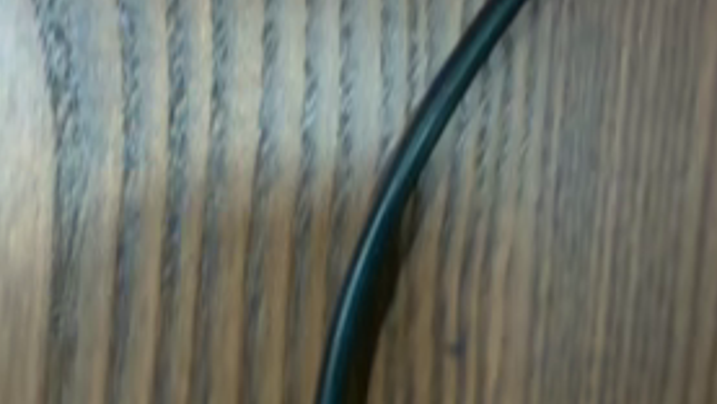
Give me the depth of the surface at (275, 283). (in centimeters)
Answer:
Around 9.7 cm
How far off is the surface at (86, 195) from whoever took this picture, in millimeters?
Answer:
Around 96 mm
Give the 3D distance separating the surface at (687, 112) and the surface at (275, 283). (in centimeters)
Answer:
Around 5.2 cm
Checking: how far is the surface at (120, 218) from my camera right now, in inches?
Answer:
Around 3.8 in
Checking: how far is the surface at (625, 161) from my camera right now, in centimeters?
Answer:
Around 10.2 cm
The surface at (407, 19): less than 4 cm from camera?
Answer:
No
